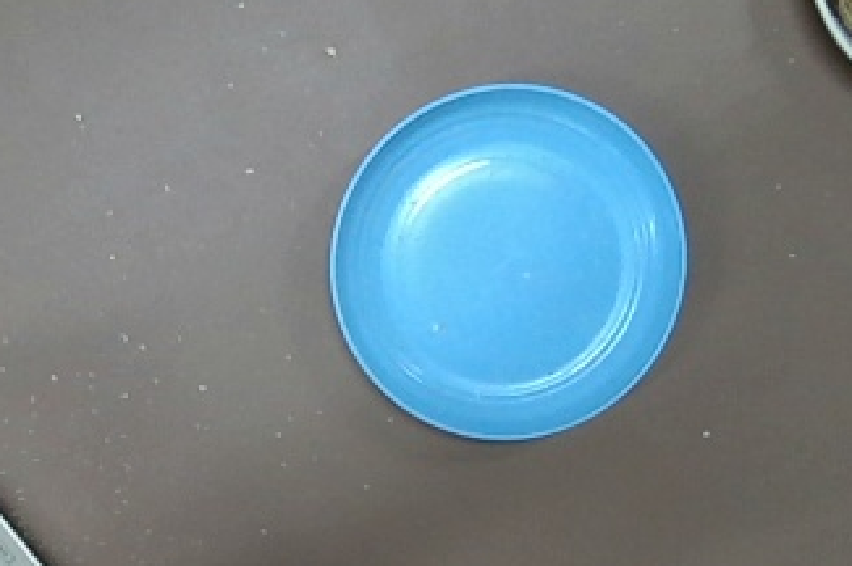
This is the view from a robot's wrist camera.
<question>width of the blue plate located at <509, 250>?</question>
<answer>19.7 centimeters.</answer>
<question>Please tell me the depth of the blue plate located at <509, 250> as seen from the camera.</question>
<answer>57.8 centimeters.</answer>
